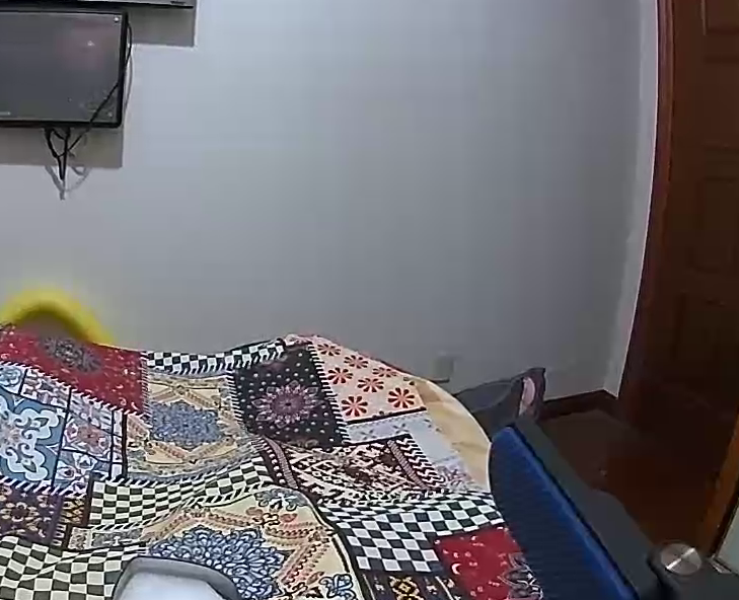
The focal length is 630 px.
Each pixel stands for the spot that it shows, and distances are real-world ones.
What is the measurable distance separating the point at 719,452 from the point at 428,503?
1.725 m

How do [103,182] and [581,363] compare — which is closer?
[103,182]

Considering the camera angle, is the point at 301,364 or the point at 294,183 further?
the point at 294,183

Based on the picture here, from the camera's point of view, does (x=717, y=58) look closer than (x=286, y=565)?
No

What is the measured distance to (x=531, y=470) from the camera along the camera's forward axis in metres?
0.107

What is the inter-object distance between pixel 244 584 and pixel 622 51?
2.270 metres

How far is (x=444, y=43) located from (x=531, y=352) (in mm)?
1112

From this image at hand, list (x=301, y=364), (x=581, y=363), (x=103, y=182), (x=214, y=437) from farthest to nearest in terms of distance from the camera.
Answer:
(x=581, y=363) → (x=103, y=182) → (x=301, y=364) → (x=214, y=437)

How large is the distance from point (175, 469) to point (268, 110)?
1.115 metres

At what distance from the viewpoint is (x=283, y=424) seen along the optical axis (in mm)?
904

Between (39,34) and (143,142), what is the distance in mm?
386

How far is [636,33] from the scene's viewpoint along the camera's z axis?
2122 millimetres

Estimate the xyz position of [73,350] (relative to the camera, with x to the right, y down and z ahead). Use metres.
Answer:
(-0.462, 0.085, 0.904)

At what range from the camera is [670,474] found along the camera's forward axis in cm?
195.4

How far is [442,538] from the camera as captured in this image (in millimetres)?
563

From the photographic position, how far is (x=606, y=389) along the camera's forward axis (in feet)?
8.086

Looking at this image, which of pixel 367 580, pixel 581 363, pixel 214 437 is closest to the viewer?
pixel 367 580

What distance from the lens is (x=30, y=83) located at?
1.238 meters

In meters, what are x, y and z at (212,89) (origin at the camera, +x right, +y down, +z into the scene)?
(-0.394, -0.543, 1.505)

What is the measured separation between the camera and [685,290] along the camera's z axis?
2.051m

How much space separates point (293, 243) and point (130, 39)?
706 mm

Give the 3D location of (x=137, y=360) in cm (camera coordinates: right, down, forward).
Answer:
(-37.9, 10.4, 97.6)

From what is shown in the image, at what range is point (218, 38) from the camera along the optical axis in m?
1.476
